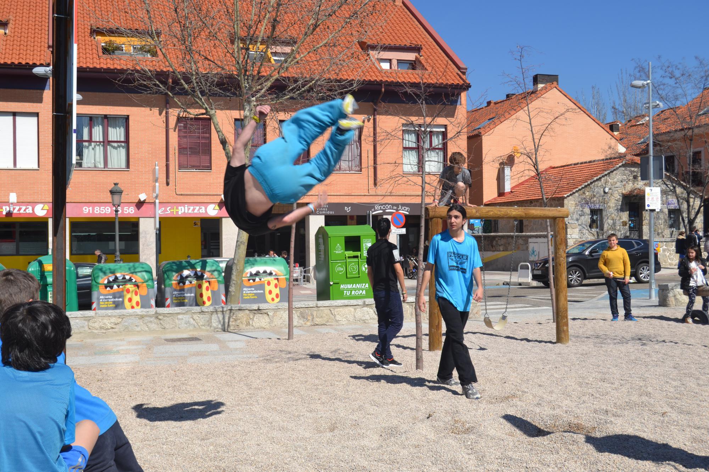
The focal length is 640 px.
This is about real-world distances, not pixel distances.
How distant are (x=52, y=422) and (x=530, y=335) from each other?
973cm

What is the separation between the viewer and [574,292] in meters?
21.1

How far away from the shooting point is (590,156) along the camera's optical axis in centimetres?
3875

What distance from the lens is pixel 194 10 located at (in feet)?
42.2

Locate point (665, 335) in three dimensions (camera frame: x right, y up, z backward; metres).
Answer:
(5.32, -1.70, -10.91)

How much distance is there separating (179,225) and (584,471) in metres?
26.2

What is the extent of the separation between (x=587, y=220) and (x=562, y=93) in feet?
34.6

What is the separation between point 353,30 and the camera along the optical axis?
62.4 ft

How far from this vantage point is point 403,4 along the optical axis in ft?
103

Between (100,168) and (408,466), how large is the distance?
2345cm

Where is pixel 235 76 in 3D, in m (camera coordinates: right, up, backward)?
(-2.61, 3.50, -13.94)

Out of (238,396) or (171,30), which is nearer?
(238,396)

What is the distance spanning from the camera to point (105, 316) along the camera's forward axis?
11.8m

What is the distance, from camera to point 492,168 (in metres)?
35.9

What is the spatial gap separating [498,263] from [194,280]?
72.6ft

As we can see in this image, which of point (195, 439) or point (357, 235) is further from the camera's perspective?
point (357, 235)

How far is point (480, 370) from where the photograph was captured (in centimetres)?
803

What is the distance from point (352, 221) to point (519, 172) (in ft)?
38.6

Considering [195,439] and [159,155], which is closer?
[195,439]

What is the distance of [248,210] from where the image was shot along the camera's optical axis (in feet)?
14.4

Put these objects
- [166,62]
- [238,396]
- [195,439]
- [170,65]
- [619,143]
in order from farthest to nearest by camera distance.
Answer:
[619,143], [166,62], [170,65], [238,396], [195,439]

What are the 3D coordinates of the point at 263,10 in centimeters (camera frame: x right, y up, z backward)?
(-261, 648, -1827)

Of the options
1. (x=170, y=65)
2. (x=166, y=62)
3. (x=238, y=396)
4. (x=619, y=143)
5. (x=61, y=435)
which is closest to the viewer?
(x=61, y=435)
